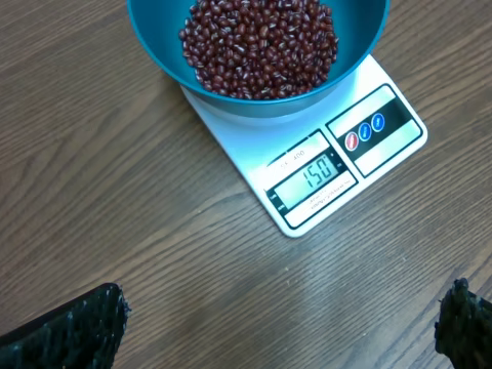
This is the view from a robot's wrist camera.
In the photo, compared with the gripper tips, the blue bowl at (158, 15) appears higher.
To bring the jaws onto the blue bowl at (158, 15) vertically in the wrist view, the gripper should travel 8 centimetres up.
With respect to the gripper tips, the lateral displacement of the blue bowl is 9 centimetres to the left.
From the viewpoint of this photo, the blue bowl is 23 centimetres away.
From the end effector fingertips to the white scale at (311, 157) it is 19 centimetres.
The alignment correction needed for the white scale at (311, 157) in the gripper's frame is 2 centimetres to the right and 3 centimetres down.
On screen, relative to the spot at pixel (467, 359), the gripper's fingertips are higher.
